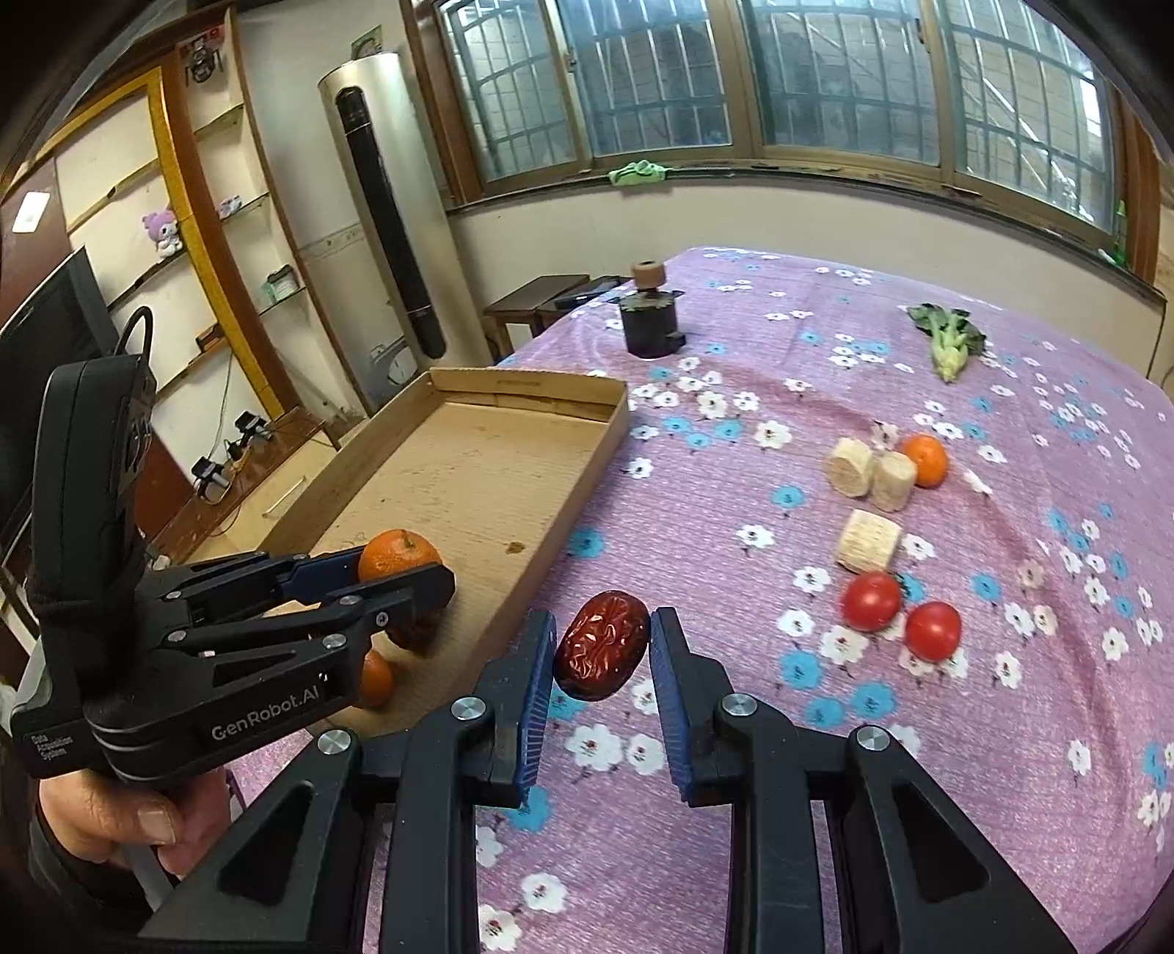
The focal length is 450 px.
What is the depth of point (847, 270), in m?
0.539
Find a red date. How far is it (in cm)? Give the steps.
Position in the image: (601, 644)
Opposite edges: (568, 625), (636, 668)
Size in pixels = √((636 - 568)² + (668 - 625)²) = 80 px
Actual size ≈ 2.1 cm
Depth = focal length × actual size / size in pixels = 450 × 2.1 / 80 = 11.8 cm
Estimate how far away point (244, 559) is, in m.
0.154
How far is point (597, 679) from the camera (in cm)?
10.6
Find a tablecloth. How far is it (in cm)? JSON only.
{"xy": [667, 875], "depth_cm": 13.6}
